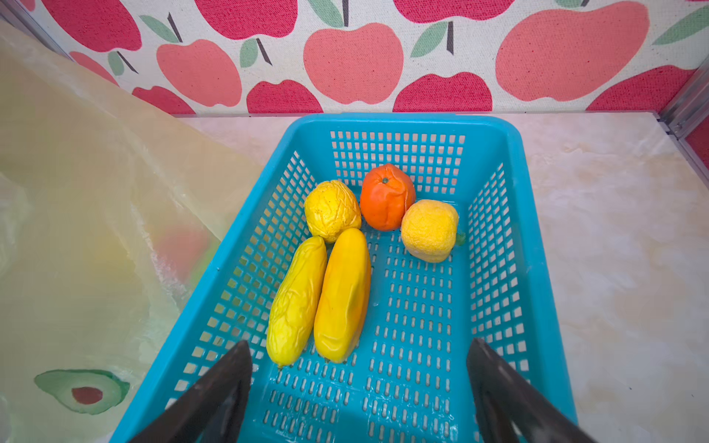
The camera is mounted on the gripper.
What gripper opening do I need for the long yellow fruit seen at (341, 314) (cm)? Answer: approx. 4.7 cm
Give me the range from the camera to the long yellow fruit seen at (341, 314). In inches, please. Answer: approx. 9.1 in
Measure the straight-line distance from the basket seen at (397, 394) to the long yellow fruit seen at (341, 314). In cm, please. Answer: approx. 8.6 cm
